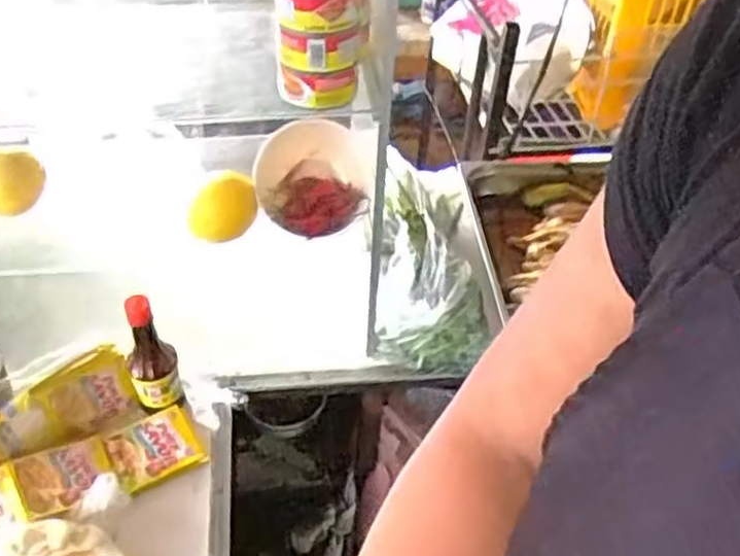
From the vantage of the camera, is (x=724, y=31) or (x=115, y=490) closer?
(x=724, y=31)

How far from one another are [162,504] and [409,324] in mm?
302

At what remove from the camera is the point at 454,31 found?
118.3cm

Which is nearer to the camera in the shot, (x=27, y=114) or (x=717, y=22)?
(x=717, y=22)

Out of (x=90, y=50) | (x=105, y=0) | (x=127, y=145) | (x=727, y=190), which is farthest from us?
(x=127, y=145)

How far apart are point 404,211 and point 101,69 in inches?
15.15

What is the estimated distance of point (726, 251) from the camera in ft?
0.797

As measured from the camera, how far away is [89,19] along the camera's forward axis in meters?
0.812

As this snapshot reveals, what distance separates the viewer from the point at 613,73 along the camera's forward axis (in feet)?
3.541

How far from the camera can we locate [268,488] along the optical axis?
103.9 cm

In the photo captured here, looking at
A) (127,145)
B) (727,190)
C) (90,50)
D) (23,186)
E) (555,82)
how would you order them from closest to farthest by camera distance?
1. (727,190)
2. (23,186)
3. (90,50)
4. (127,145)
5. (555,82)

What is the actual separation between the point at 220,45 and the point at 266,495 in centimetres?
59.0

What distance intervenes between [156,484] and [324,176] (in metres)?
0.338

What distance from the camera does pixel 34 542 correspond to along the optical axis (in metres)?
0.618

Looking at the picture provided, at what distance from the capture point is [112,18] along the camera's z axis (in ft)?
2.562

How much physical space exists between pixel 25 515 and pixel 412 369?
395 mm

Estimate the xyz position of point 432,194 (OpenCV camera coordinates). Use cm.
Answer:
(7.8, -10.5, 97.6)

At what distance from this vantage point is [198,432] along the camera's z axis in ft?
2.515

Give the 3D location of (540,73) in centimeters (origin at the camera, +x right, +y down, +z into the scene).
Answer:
(22.9, -27.5, 105.6)

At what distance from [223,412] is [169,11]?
40.4 centimetres

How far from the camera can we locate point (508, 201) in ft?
3.495

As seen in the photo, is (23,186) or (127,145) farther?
(127,145)

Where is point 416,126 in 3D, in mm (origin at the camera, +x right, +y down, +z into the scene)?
(164, -542, 2783)
